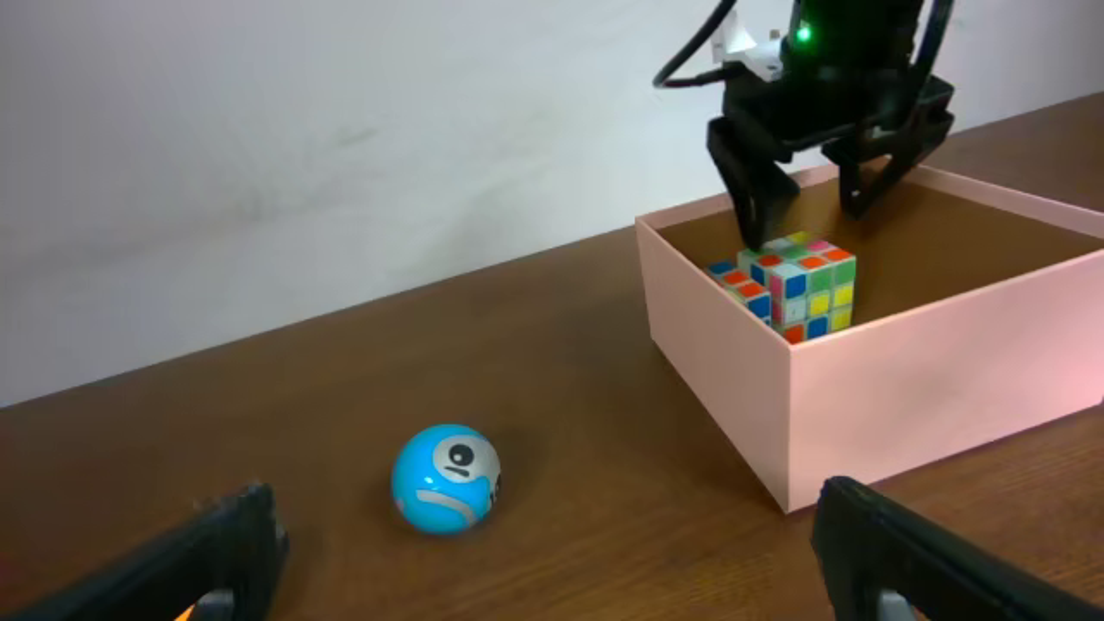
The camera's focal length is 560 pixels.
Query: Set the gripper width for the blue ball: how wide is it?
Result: The span of the blue ball from edge to edge is 5.6 centimetres.
